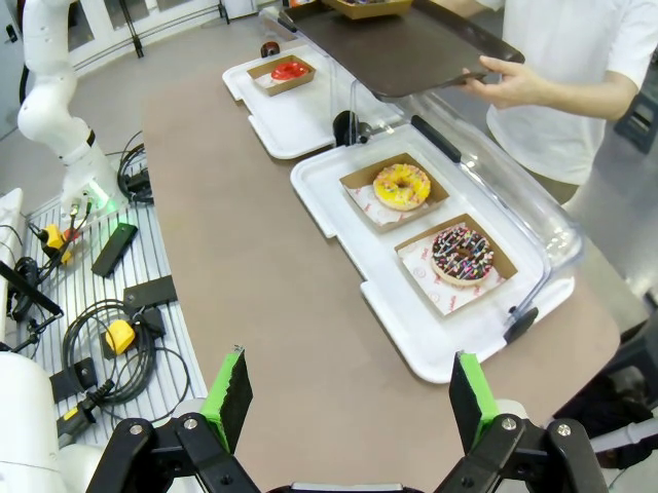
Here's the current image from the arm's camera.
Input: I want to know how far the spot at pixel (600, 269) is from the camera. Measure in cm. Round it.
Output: Depth: 152 cm.
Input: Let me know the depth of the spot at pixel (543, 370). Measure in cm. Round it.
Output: Somewhere near 45 cm.
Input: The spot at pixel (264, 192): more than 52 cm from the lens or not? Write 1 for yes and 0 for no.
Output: 1
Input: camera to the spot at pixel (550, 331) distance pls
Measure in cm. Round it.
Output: Roughly 48 cm from the viewpoint.
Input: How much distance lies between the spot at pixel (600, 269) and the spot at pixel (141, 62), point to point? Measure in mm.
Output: That's roughly 4183 mm.
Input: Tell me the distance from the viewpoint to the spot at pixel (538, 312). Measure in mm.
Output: Roughly 436 mm.
